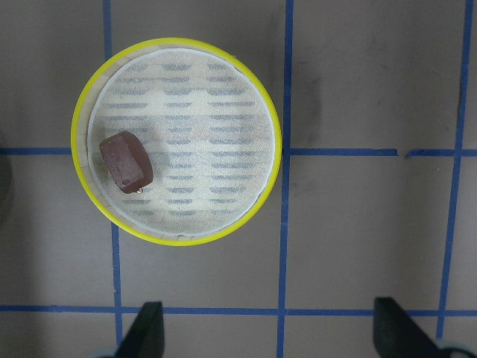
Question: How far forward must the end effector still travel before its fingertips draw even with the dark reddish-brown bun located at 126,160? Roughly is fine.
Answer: 20 centimeters

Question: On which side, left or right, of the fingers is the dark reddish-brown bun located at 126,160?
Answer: left

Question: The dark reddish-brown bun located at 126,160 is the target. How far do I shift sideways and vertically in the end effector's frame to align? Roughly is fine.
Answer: left 13 centimeters and up 6 centimeters

